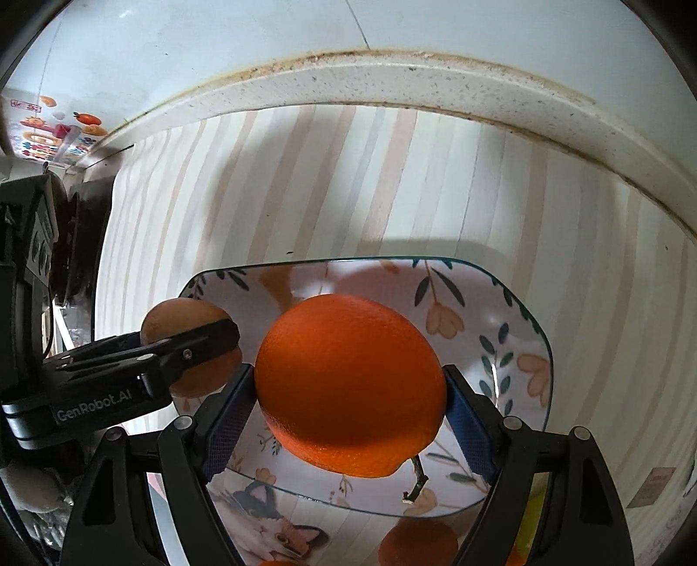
[INFO] the spot at (302, 476) distance to camera (cm): 15.9
[INFO] the spot at (410, 481) depth (from camera) (cm): 13.9
[INFO] the spot at (410, 481) to the spot at (421, 155) straight line (cm): 21.0
[INFO] depth reading for the spot at (421, 155) (cm): 15.3
